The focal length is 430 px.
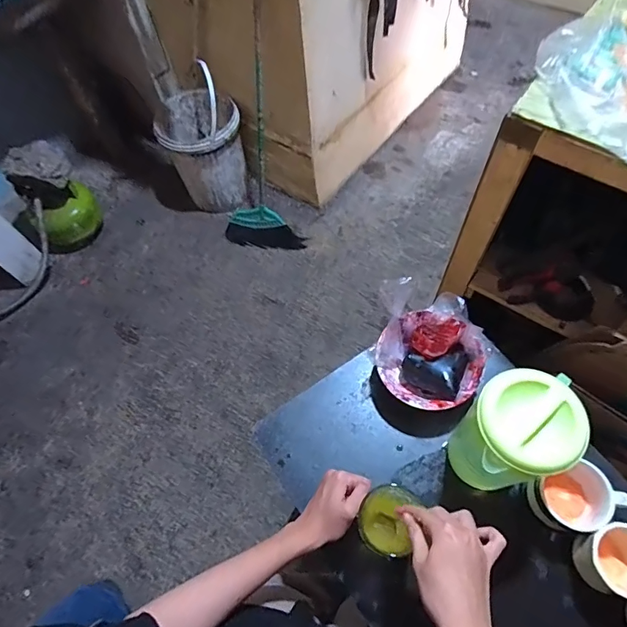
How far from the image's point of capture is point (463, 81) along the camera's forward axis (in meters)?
2.128

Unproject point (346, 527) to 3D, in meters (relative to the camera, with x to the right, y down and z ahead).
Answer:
(0.038, 0.248, 0.492)

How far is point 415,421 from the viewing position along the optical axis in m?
0.654

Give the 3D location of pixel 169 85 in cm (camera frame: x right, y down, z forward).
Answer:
(-58.3, -92.5, 180.4)

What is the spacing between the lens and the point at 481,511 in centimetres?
59.2

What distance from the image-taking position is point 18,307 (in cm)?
157.6

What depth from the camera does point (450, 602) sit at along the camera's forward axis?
356 mm

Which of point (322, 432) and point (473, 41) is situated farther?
point (473, 41)

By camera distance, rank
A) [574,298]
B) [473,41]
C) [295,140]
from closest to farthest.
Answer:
[574,298] → [295,140] → [473,41]

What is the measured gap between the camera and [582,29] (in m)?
0.510

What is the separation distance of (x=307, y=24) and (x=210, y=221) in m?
0.811

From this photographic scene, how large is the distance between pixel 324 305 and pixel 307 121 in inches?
25.67

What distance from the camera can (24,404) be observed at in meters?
1.404

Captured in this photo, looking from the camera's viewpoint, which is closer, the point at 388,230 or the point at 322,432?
the point at 322,432

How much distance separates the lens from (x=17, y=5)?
57.01 inches

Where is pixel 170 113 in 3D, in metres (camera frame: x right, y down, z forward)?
(-0.540, -0.755, 1.676)

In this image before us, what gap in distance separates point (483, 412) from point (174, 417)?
1.148m

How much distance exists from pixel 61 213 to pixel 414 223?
1321 millimetres

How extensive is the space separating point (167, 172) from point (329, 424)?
156.0cm

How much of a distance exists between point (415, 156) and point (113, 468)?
1.657 meters

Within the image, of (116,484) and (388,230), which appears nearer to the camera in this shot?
(116,484)

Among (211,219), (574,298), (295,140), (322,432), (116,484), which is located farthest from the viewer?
(211,219)

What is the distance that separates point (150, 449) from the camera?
1.338 meters
